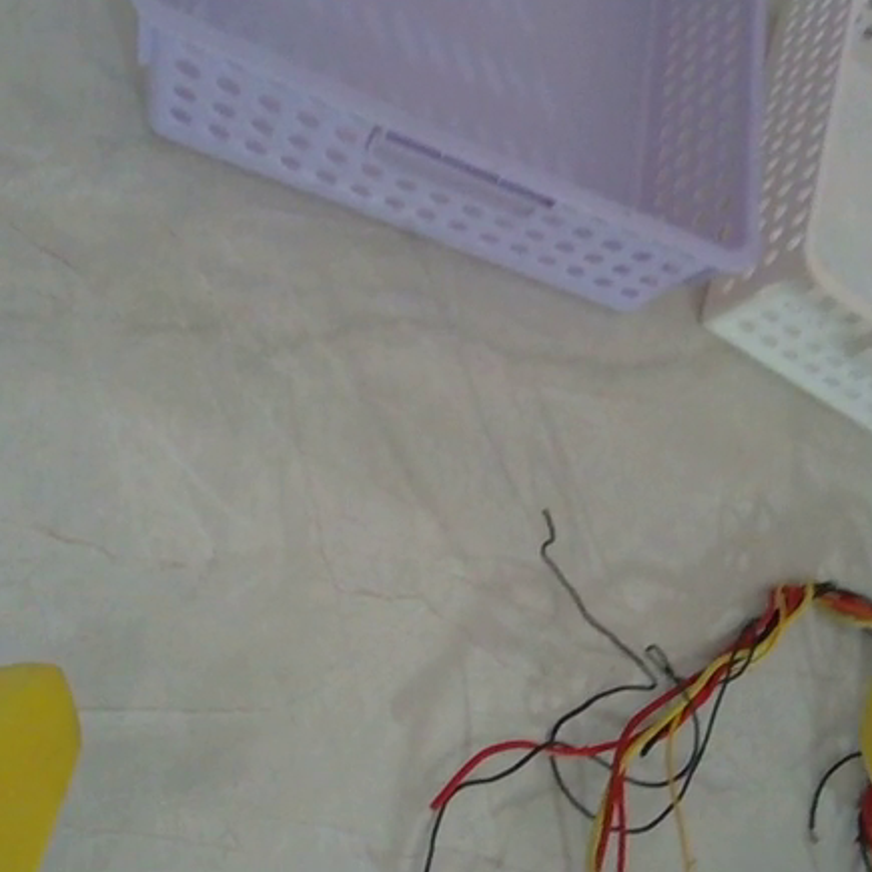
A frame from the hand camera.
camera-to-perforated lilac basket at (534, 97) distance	16.0 inches
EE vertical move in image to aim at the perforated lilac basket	up
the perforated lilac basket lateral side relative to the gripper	right
